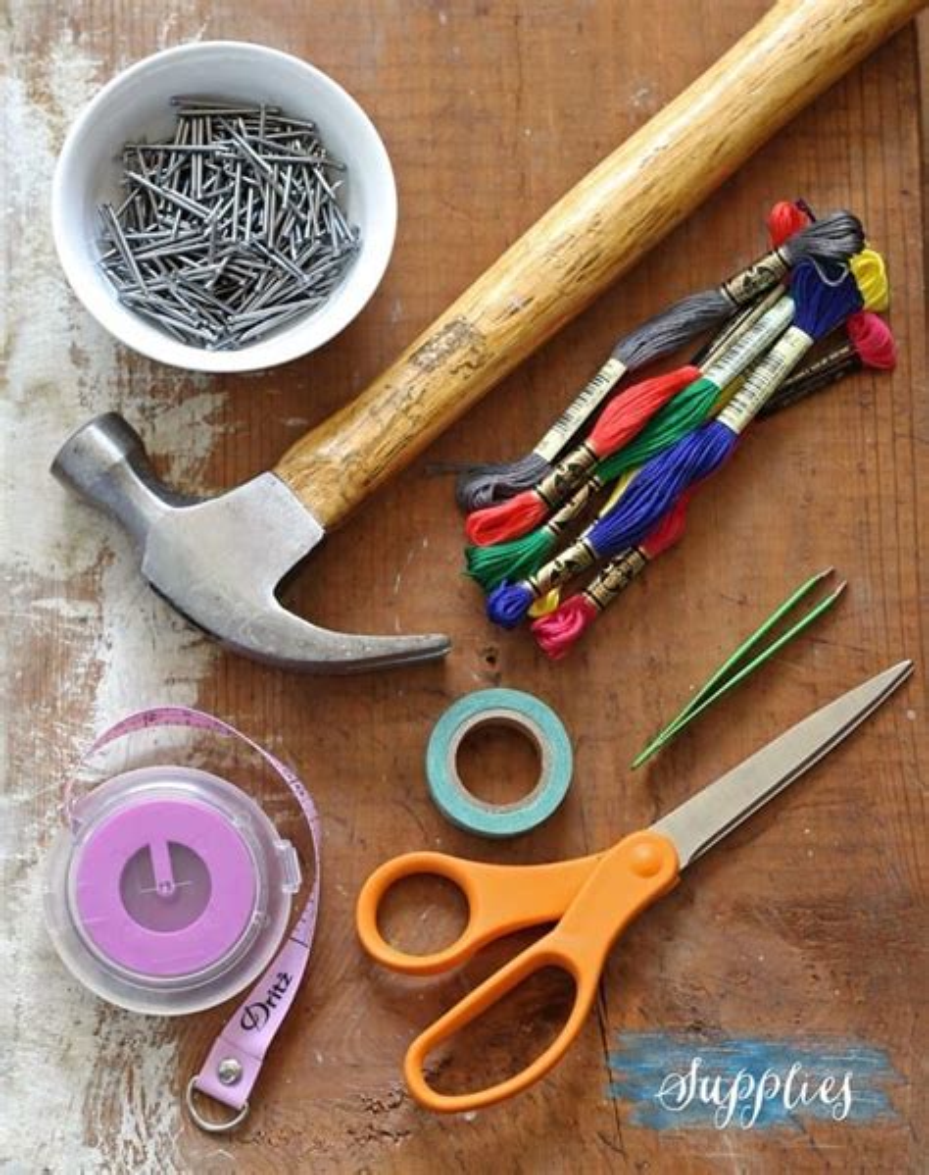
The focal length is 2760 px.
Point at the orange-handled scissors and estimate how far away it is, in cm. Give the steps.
Location: (588, 893)
Edge pixels: (404, 1066), (910, 669)
Size in pixels = sqrt((910 - 404)^2 + (1066 - 669)^2) = 643 px
True size: about 20.4 cm
Distance = focal length * true size / size in pixels = 2760 * 20.4 / 643 = 87.6 cm
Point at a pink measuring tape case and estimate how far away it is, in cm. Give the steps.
Location: (183, 903)
Edge pixels: (124, 722), (245, 1115)
Size in pixels = sqrt((245 - 124)^2 + (1115 - 722)^2) = 411 px
True size: about 13.1 cm
Distance = focal length * true size / size in pixels = 2760 * 13.1 / 411 = 88.0 cm
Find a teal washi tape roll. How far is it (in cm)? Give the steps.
Location: (520, 720)
Edge pixels: (457, 824), (537, 699)
Size in pixels = sqrt((537 - 457)^2 + (824 - 699)^2) = 148 px
True size: about 4.8 cm
Distance = focal length * true size / size in pixels = 2760 * 4.8 / 148 = 89.5 cm
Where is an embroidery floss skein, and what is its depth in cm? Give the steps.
Location: (657, 346)
Edge pixels: (461, 503), (849, 212)
Size in pixels = sqrt((849 - 461)^2 + (503 - 212)^2) = 485 px
True size: about 15.8 cm
Distance = focal length * true size / size in pixels = 2760 * 15.8 / 485 = 89.9 cm
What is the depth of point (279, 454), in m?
0.902
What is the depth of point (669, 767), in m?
0.902
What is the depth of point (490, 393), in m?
0.905
